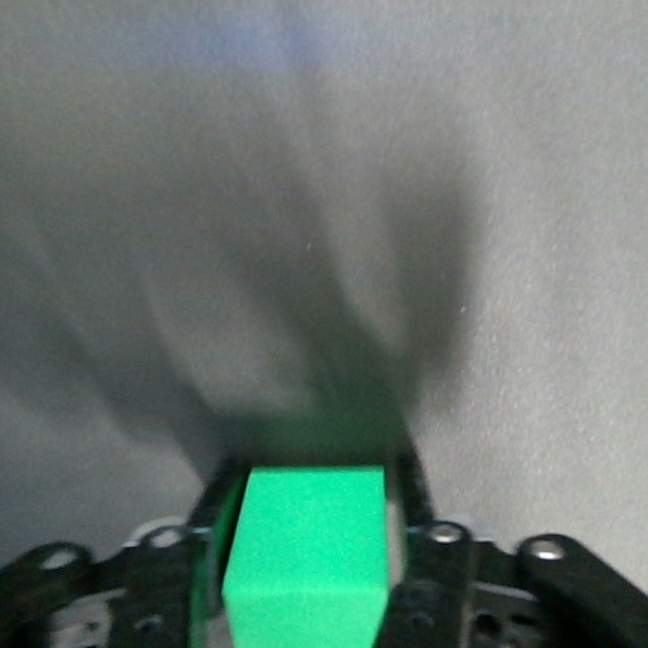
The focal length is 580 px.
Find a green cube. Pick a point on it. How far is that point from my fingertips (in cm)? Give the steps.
Where the fingertips would meet: pixel (322, 514), depth ≈ 16.4 cm
Green cube: pixel (305, 580), depth ≈ 11.6 cm
Ahead = object depth - fingertip depth = 11.6 - 16.4 = -4.8 cm
Right of the fingertips ≈ 0.0 cm
Down from the fingertips ≈ -0.5 cm
Distance = sqrt(ahead^2 + right^2 + down^2) = sqrt((-4.8)^2 + 0.0^2 + (-0.5)^2) = 4.8 cm
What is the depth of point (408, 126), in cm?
12.1
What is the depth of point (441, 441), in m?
0.15
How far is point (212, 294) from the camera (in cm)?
13.7
